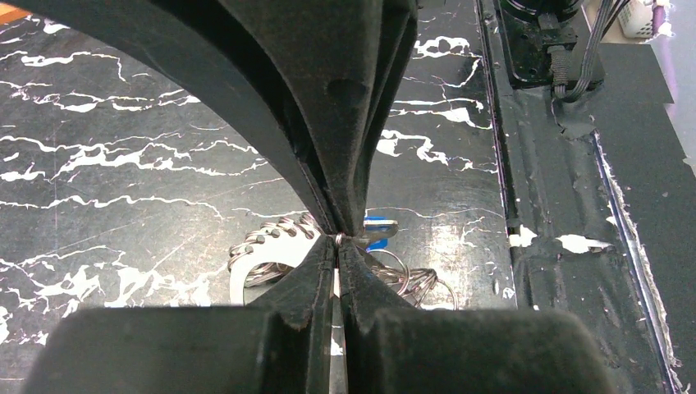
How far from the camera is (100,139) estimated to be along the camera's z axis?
0.283 meters

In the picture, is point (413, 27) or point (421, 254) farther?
point (421, 254)

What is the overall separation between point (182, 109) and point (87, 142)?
0.259 feet

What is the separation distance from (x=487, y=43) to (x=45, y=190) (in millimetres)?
374

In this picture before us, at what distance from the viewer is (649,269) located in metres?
0.207

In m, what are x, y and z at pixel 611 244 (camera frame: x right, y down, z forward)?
(0.170, 0.027, 0.220)

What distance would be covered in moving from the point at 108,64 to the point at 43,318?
0.226 m

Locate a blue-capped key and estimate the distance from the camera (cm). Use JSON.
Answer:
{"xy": [380, 231], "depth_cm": 16.0}

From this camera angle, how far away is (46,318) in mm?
219

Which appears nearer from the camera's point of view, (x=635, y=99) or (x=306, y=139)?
(x=306, y=139)

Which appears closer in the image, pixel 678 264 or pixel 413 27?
pixel 413 27

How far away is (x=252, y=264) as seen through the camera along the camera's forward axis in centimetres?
17.6

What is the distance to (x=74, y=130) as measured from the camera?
0.289m

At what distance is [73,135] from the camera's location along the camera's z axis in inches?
11.28

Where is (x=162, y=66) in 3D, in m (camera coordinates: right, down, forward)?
(-0.034, -0.025, 0.066)

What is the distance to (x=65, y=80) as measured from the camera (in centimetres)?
31.7

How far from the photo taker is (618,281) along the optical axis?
0.210 metres

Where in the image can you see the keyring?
(396, 275)

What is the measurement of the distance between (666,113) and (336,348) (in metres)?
0.290
